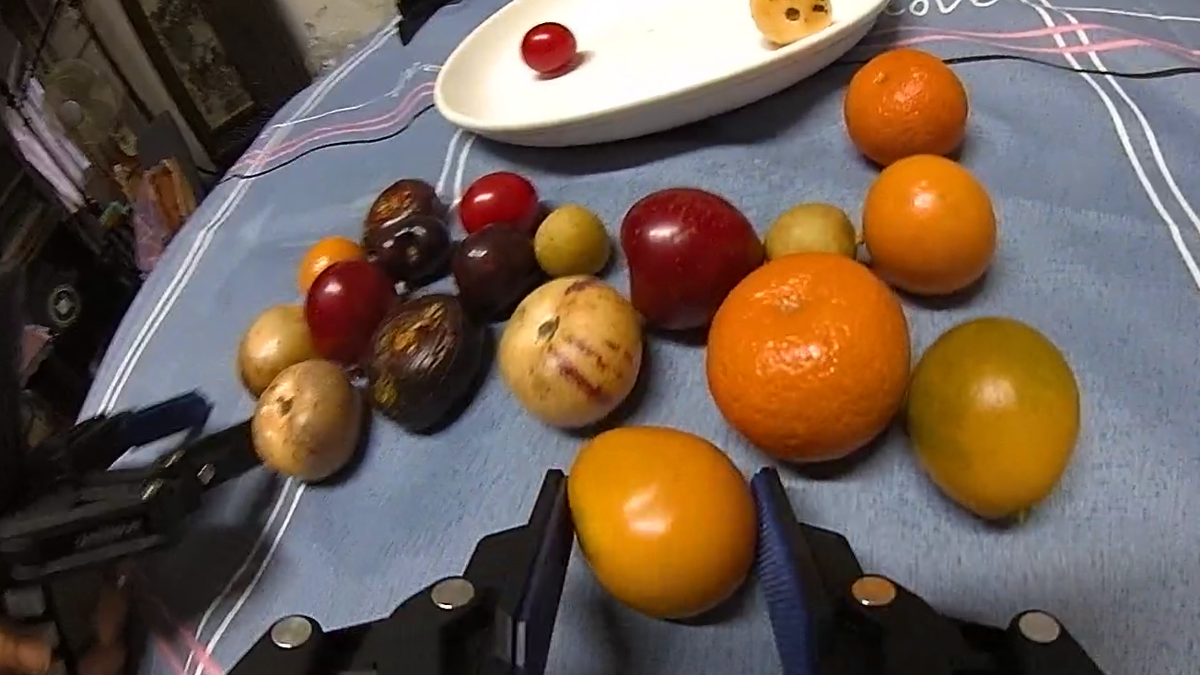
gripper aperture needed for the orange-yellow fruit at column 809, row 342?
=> About 0.043 metres
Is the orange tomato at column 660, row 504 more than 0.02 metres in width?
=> Yes
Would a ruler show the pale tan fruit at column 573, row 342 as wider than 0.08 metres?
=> No
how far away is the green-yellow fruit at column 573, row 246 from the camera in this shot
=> About 0.177 metres
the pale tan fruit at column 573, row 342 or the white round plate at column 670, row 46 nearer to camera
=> The pale tan fruit
